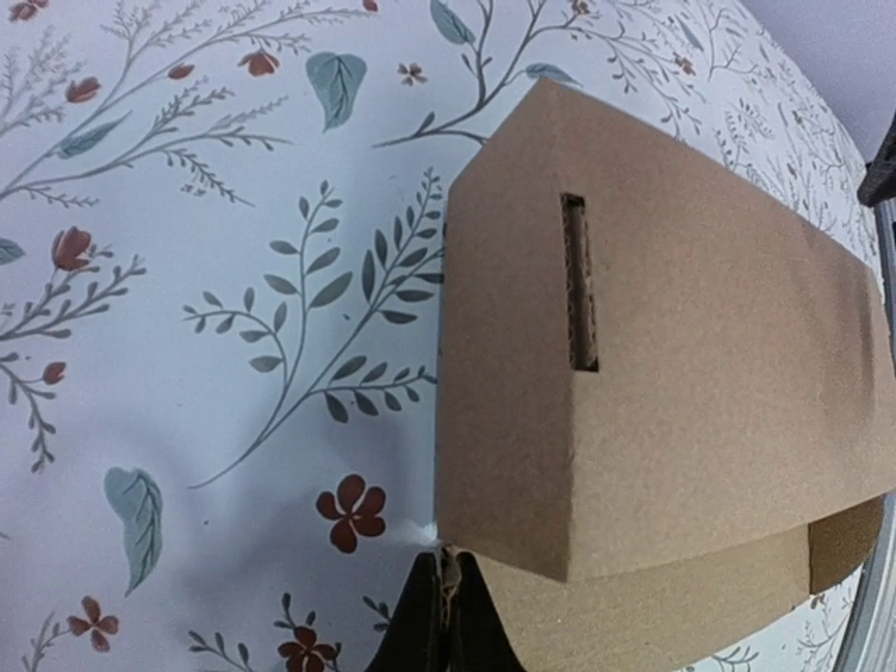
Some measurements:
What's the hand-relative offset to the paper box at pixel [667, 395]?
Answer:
Right by 4 centimetres; up by 5 centimetres; forward by 0 centimetres
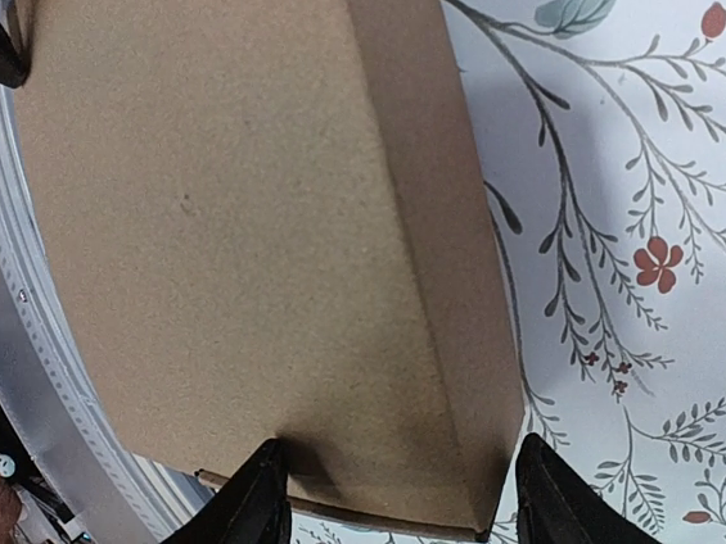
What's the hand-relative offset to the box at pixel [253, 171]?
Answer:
Left by 3 centimetres; up by 7 centimetres; forward by 1 centimetre
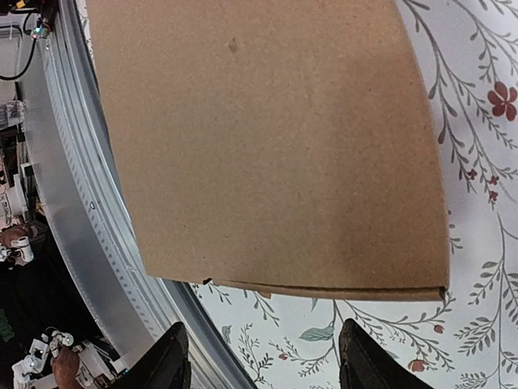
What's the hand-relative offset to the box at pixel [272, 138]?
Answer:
Right by 0 centimetres; up by 7 centimetres; forward by 1 centimetre
